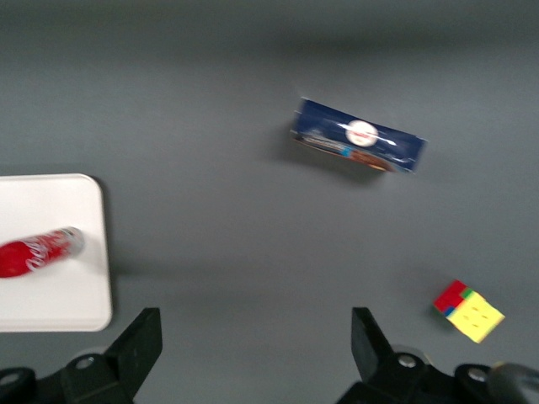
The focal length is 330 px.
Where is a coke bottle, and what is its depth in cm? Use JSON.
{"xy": [25, 256], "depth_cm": 42.5}
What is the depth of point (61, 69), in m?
0.522
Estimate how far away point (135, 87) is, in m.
0.517
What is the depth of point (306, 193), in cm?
51.7
